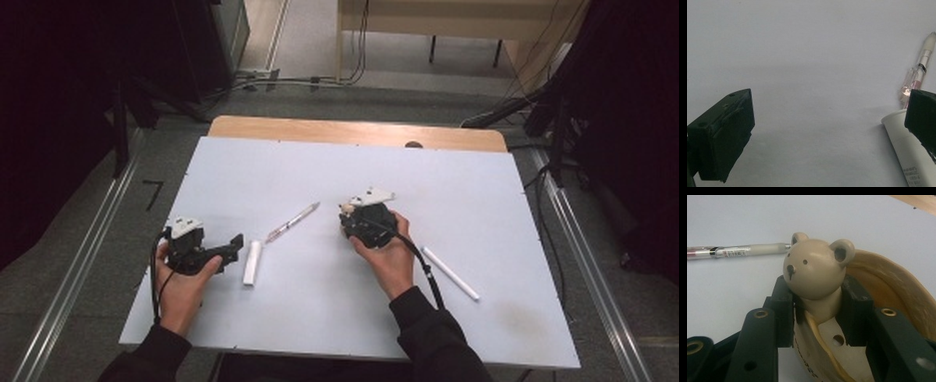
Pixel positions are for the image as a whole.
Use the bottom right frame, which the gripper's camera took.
Seen from the camera, the bear figurine at (814, 266) lies at a depth of 58mm.
The z-distance from the camera to the point at (880, 330) is 65mm.
As the crow flies, the point at (825, 232) to the point at (722, 230) is 128mm.
A straight line from the bear figurine at (814, 266) to the point at (924, 233) would be 245mm long.
From the lens, the point at (794, 254) is about 60mm away.
Along the camera's viewing axis, the point at (722, 230) is 204mm out.
Seen from the camera, the point at (924, 233) lies at a depth of 237mm.
